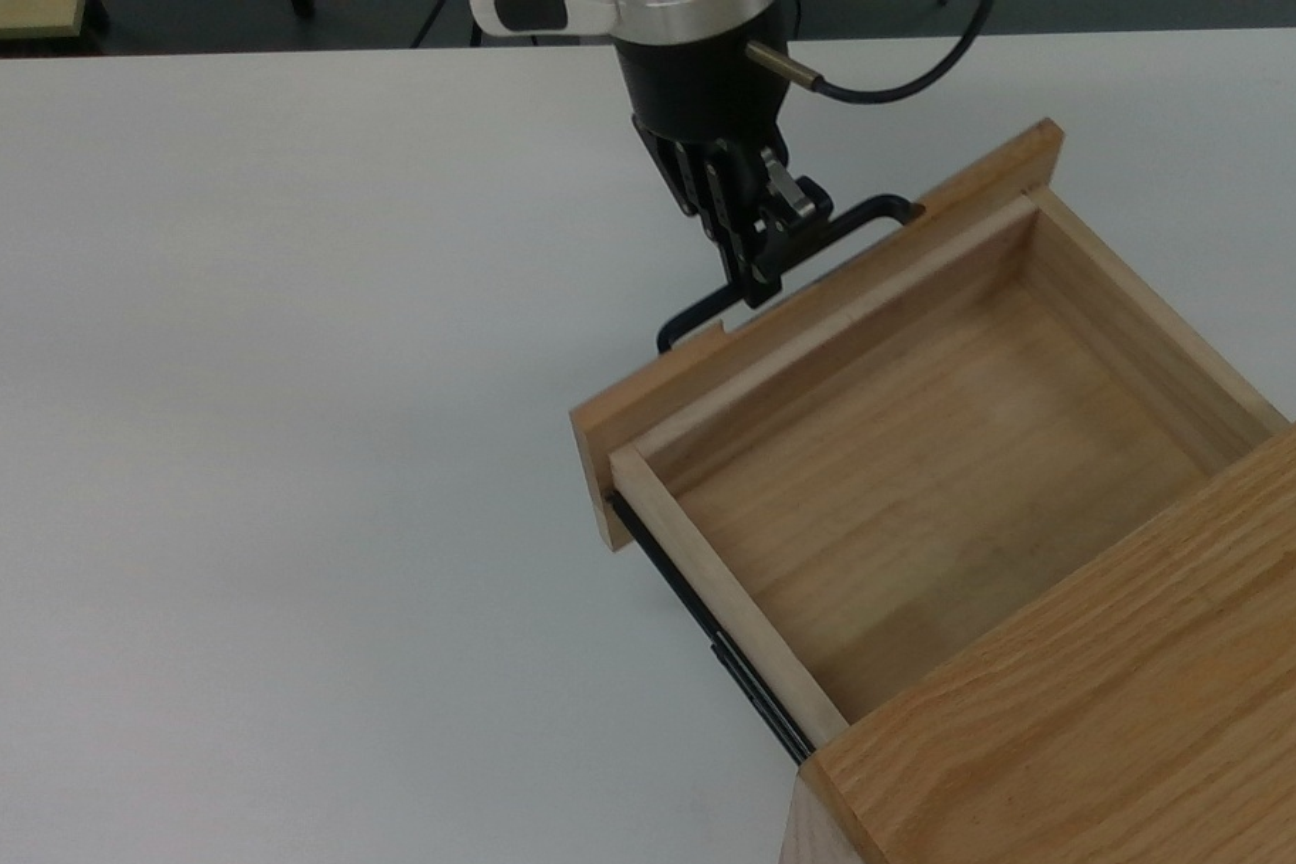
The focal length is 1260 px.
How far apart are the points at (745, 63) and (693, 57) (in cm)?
2.4
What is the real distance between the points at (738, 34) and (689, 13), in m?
0.048
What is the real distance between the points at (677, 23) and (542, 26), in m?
0.061
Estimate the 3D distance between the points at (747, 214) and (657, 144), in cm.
6.4
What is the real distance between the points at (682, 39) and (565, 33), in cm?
5.2
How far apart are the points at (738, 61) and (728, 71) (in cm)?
0.9
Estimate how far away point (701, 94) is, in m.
0.542
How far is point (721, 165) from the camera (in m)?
0.593
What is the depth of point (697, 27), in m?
0.509
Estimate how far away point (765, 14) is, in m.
0.541
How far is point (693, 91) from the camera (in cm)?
54.2
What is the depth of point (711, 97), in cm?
54.3
